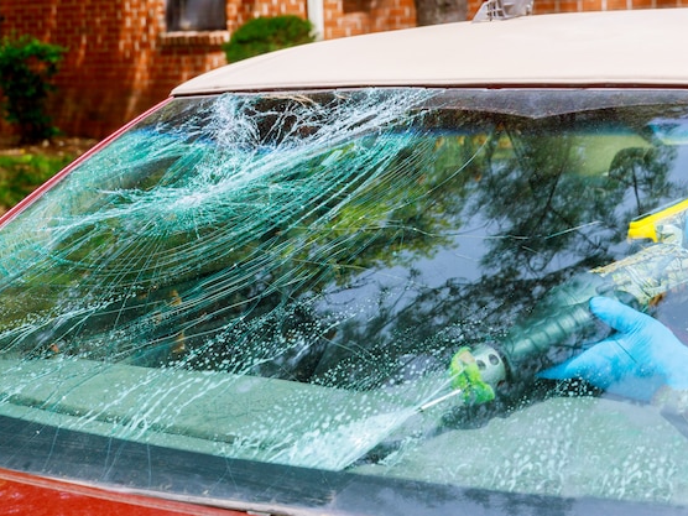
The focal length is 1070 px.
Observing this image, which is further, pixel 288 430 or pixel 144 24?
pixel 144 24

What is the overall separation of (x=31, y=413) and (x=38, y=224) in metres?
0.66

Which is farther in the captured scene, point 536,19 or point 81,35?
point 81,35

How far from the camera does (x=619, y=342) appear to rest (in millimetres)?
1824

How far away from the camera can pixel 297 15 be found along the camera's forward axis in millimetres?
10229

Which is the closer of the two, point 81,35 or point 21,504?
point 21,504

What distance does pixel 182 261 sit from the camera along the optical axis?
2.23m

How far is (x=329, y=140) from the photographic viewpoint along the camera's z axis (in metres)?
2.32

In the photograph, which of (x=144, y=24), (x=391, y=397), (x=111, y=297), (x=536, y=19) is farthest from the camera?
(x=144, y=24)

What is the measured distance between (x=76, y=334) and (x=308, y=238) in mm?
498

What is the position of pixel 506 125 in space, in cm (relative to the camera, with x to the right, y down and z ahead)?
(32, -26, 209)

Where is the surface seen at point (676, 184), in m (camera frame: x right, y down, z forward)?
(0.61, -0.13, 1.98)

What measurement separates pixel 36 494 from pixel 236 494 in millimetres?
296

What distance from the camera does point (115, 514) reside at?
4.96 feet

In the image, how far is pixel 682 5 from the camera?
8.12m

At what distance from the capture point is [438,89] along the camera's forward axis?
2.18 m

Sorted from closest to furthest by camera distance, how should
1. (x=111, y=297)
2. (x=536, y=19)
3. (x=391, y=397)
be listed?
(x=391, y=397), (x=111, y=297), (x=536, y=19)

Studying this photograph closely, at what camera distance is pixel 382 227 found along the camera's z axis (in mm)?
2124

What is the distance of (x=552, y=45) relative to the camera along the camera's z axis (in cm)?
223

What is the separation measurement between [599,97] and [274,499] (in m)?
0.98

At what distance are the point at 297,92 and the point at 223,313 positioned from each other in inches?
23.0

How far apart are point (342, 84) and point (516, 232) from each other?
556 mm

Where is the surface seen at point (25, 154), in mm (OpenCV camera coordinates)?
(-3480, -1135, 11660)
